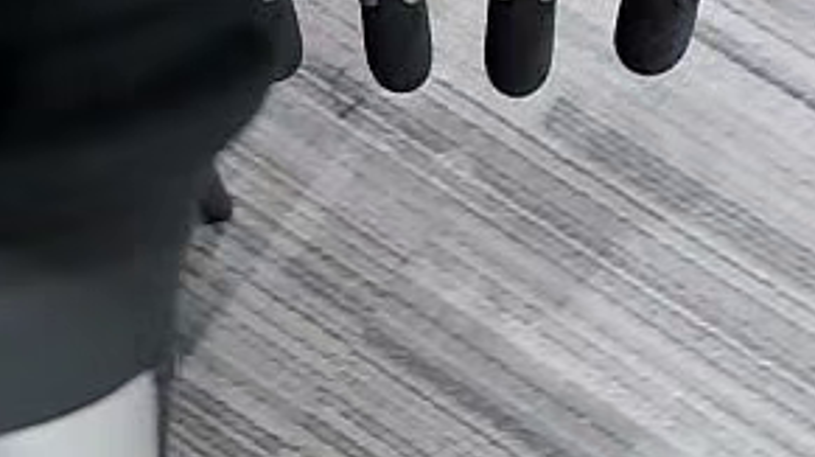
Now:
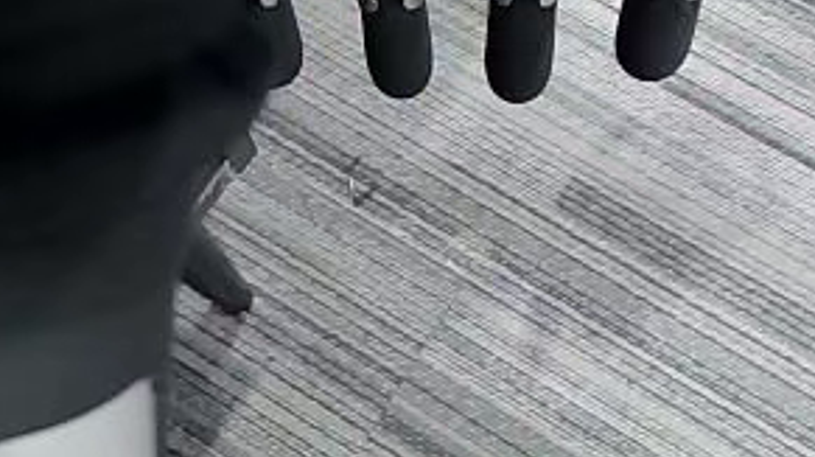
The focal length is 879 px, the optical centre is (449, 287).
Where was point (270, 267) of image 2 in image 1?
[251, 178]
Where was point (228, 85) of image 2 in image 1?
on the gripper
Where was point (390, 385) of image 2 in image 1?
[374, 299]
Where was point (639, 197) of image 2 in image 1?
[626, 121]
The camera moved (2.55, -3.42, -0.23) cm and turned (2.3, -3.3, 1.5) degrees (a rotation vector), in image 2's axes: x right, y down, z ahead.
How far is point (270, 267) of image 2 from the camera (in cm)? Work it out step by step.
In image 1: (251, 178)
Lens distortion: small
With the camera's turn undone = (251, 178) rotated by (-2.3, 3.3, -1.5) degrees = (302, 219)
Disparity in y = 219 - 267 = -48 px
Pixels from centre = 219 - 287 = -68 px
Depth = (focal length · move down - pixels from centre · move ahead) / disparity = (879 · (-3.42) - (-68) · (-0.23)) / (-48) = (-3006.18 - 15.64) / (-48) = -3021.82 / (-48) = 63.0 cm
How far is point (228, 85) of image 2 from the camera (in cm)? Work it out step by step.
In image 1: it moves with the camera, so can't triangulate
Depth ≈ 6.9 cm
